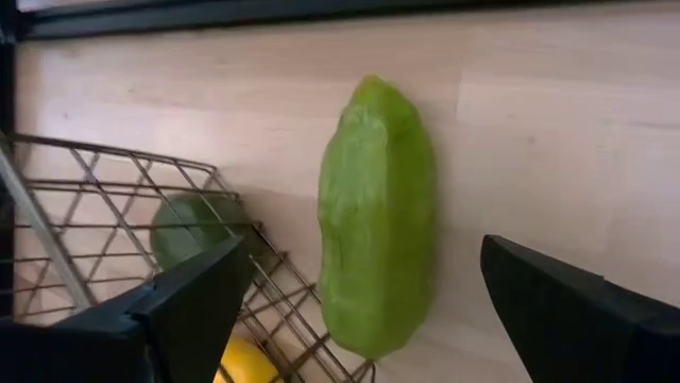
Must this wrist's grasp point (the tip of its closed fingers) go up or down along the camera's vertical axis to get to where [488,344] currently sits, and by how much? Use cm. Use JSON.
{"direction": "down", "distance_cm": 5.5}

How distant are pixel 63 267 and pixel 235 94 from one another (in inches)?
6.21

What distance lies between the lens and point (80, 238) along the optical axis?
0.335m

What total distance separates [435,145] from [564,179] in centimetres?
5.8

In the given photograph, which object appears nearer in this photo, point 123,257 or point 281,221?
point 281,221

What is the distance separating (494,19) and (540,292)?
0.129 meters

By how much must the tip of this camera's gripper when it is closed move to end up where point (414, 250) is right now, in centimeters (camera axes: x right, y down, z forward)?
(2.0, 0.6, 3.5)

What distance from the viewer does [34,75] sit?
14.28 inches

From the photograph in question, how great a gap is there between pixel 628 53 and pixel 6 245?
586 mm

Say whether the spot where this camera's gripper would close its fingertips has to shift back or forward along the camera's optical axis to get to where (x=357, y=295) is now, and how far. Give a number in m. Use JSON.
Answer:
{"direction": "forward", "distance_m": 0.036}

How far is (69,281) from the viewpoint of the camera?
4.07 inches

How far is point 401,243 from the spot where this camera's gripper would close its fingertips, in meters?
0.035

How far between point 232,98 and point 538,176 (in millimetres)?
190

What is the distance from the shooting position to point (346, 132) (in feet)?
0.483

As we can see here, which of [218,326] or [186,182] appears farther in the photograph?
[186,182]

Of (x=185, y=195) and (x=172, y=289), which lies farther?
(x=185, y=195)

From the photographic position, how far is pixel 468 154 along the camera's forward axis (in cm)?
16.6

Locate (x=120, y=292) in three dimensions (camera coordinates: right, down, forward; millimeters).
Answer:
(-197, 89, 305)

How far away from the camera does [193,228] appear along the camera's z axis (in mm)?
190

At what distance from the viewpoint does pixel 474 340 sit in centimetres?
16.8

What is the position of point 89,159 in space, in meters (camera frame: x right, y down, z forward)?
(-0.236, -0.031, 0.321)

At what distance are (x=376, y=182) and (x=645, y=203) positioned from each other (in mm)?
107

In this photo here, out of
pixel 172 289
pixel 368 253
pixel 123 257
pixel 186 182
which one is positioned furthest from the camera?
pixel 123 257

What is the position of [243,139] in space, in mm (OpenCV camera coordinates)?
(-65, -35, 232)

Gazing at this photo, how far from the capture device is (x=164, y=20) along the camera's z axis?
0.842 ft

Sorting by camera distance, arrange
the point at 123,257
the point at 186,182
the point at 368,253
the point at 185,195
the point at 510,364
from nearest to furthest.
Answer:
the point at 368,253
the point at 510,364
the point at 185,195
the point at 186,182
the point at 123,257

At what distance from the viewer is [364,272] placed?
0.467ft
